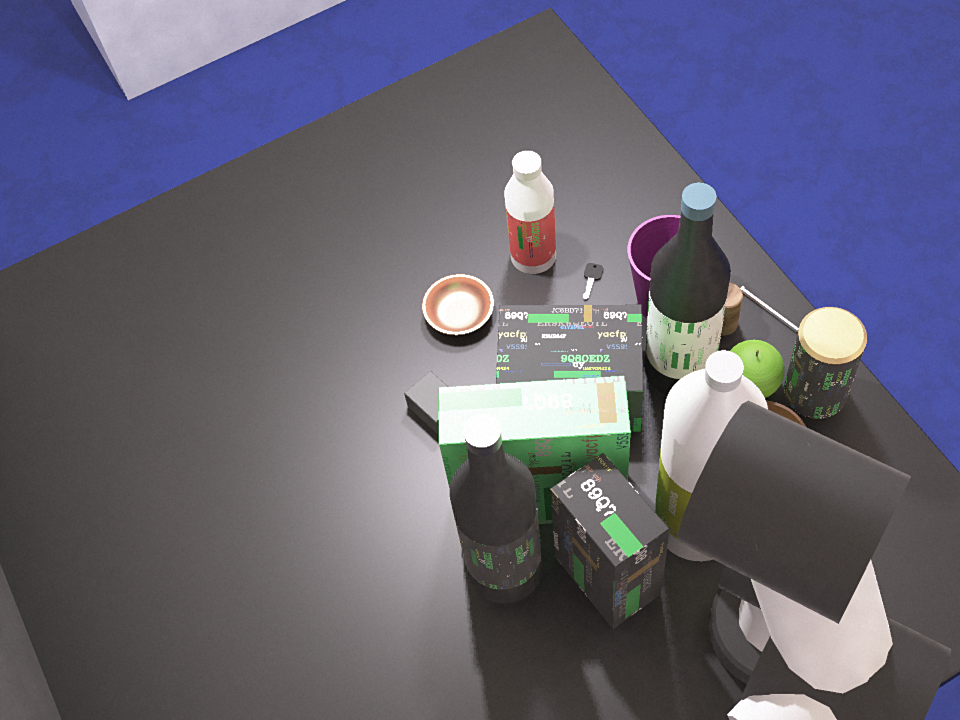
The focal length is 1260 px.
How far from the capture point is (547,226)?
1.388 metres

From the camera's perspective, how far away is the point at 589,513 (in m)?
1.120

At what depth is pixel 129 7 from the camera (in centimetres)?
248.5

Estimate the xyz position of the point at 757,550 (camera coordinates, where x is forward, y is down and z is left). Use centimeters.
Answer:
(69.3, 10.4, -15.2)

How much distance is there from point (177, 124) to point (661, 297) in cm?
167.1

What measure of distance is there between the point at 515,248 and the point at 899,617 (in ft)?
1.841

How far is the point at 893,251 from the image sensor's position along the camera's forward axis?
7.615 ft

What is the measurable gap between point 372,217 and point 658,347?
1.356 feet

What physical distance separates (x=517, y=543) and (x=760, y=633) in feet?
0.773

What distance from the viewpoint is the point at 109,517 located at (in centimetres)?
133.8

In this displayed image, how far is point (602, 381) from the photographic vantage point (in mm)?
1154

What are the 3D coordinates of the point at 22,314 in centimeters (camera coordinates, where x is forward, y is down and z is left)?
(148.1, -5.3, 53.6)

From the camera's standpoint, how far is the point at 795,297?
4.627 feet

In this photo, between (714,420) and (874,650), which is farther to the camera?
(714,420)

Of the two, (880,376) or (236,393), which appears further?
(880,376)

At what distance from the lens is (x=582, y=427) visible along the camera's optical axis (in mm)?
1132

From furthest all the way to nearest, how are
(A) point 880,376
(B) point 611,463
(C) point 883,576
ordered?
(A) point 880,376, (C) point 883,576, (B) point 611,463
